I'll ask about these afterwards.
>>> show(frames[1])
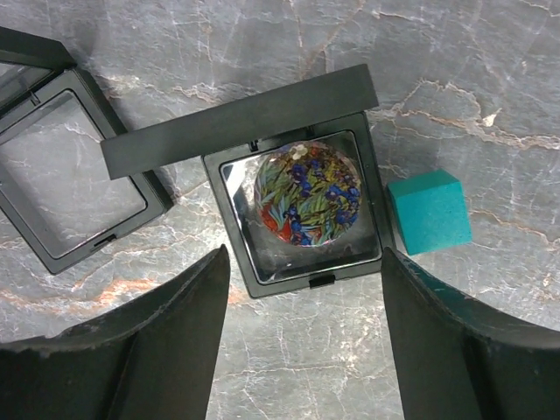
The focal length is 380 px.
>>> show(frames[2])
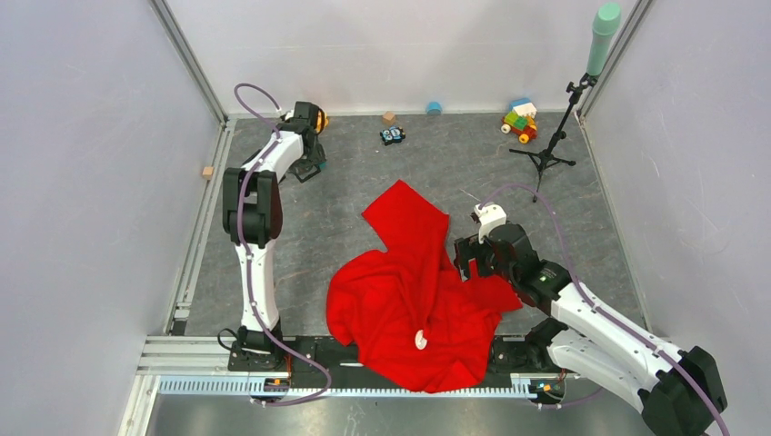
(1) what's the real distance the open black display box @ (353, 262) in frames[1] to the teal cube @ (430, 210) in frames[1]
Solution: 4.5 cm
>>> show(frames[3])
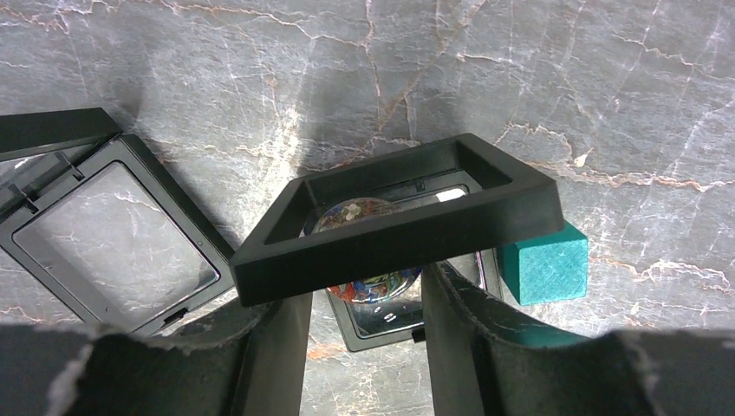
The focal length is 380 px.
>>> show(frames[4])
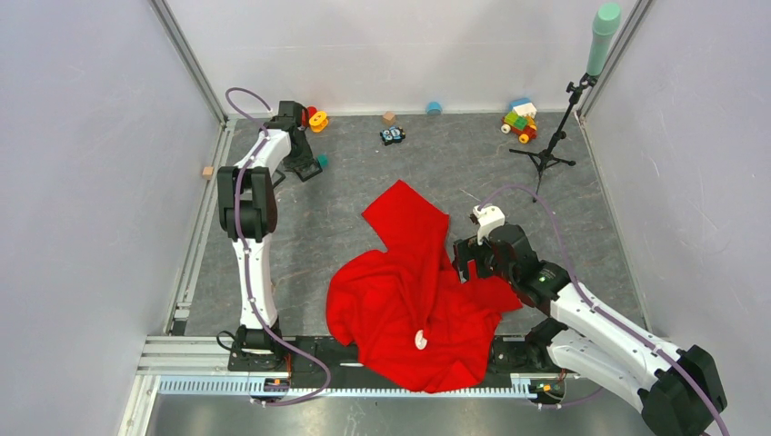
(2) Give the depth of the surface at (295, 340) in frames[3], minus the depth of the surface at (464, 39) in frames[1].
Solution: -3.7 cm
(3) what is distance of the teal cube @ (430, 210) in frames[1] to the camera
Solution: 13.7 cm
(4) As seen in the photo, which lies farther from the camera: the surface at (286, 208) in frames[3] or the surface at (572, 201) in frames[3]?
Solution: the surface at (572, 201) in frames[3]
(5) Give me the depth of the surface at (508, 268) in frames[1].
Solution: 16.3 cm
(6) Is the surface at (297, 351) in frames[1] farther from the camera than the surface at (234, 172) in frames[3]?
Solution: yes
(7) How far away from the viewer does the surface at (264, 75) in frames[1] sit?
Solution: 15.6 cm
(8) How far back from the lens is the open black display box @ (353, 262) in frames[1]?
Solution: 16.8 cm
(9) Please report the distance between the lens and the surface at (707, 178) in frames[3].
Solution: 14.9 cm
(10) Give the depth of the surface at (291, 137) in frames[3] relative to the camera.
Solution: 14.0 cm
